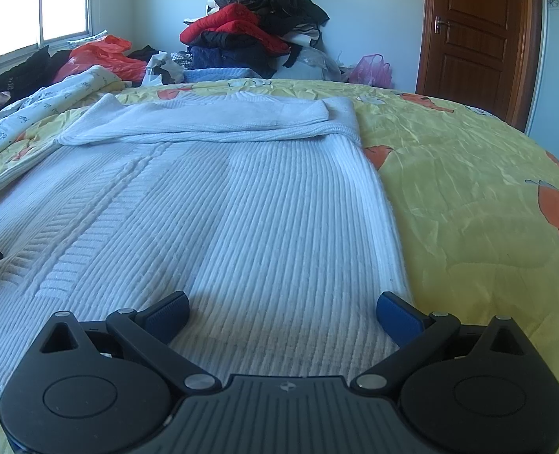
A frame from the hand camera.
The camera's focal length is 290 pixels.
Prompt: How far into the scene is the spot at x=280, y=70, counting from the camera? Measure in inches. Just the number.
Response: 64.3

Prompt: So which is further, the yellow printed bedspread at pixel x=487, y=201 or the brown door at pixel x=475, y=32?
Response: brown door

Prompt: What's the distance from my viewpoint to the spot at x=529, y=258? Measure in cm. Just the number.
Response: 16.3

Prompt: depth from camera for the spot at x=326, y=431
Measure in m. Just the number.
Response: 0.042

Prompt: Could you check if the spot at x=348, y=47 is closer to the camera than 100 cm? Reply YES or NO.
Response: NO

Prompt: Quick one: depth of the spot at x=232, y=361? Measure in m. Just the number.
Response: 0.117

